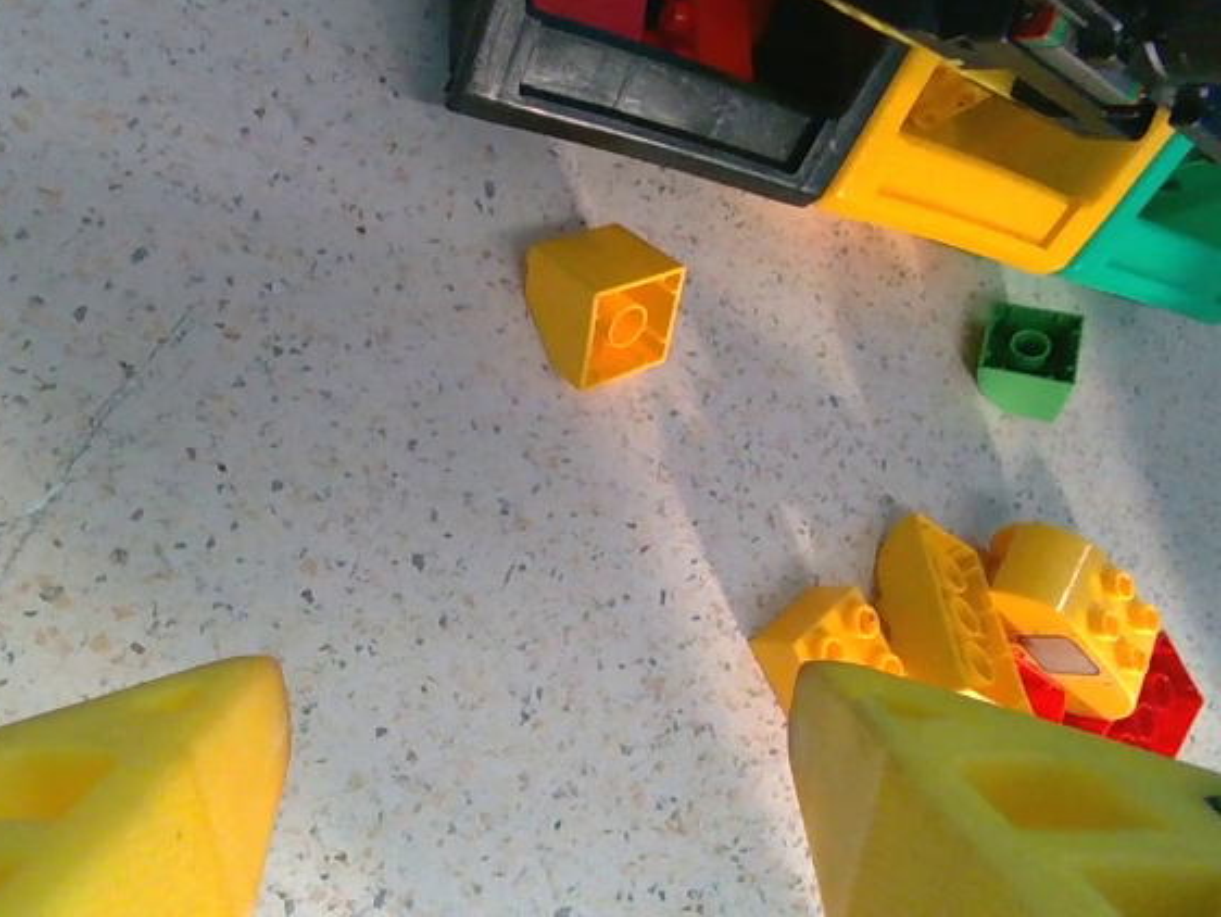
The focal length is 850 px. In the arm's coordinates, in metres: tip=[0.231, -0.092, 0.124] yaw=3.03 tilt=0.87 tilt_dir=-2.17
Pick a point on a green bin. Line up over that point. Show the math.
Green bin: pixel (1167, 248)
Going straight down, the gripper lands at: (296, 663)
Gap right in the picture ~ 0.299 m
Gap up in the picture ~ 0.144 m
Picture right, in the arm's axes = (cos(yaw), sin(yaw)) = (cos(3.03), sin(3.03)) = (-0.994, 0.111)
Picture up, in the arm's axes = (-sin(yaw), cos(yaw)) = (-0.111, -0.994)
Move = gap right * picture right + gap up * picture up = 0.299 * (-0.994, 0.111) + 0.144 * (-0.111, -0.994) = (-0.313, -0.110) m
Target = tip + move = (0.231, -0.092) + (-0.313, -0.110) = (-0.082, -0.202) m
Length of the move = sqrt((-0.313)**2 + (-0.110)**2) = 0.332 m
Already lined up (within 0.02 m)? 0.332 >= 0.02, so no
